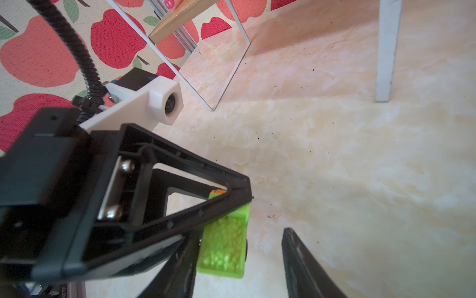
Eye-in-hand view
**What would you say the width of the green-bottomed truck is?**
Around 26 millimeters

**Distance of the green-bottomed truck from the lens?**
Around 93 millimeters

